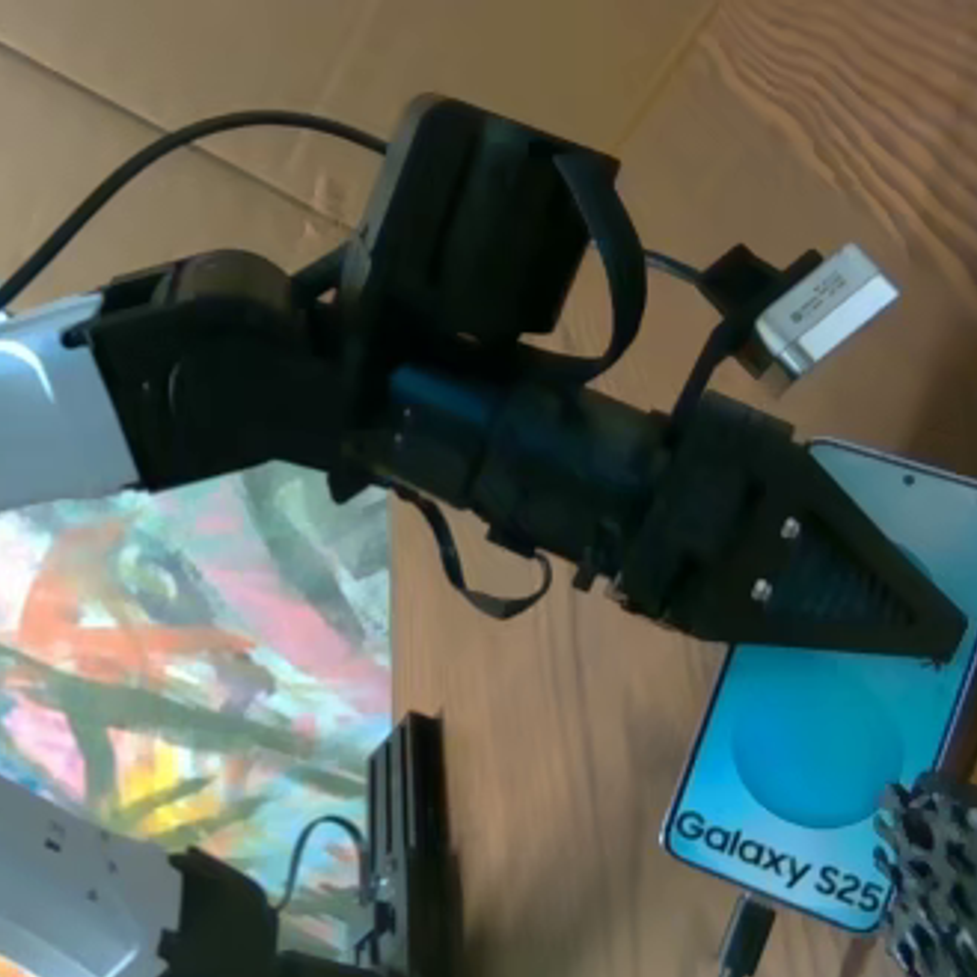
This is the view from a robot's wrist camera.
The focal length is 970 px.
| the phone left-right relation to gripper | right |
